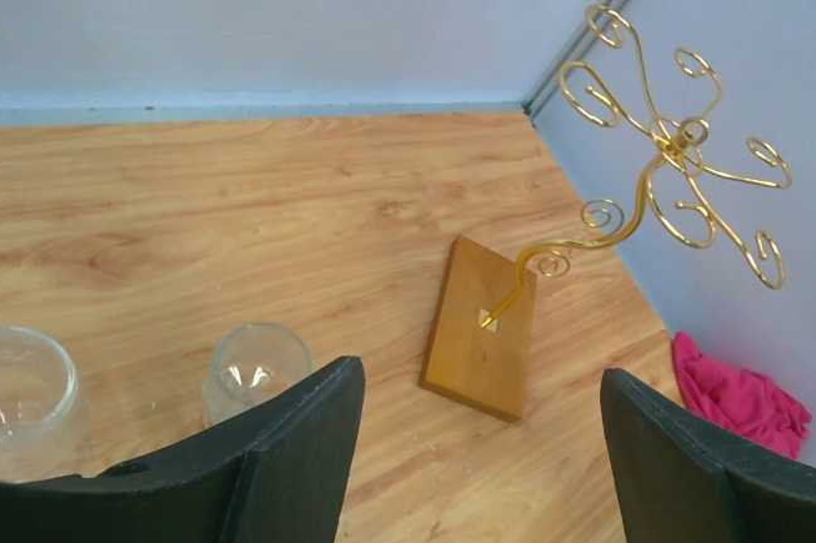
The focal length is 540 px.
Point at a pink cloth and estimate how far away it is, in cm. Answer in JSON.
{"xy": [731, 396], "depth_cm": 76.0}
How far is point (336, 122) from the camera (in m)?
0.69
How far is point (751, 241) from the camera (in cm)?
78.5
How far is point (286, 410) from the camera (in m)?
0.10
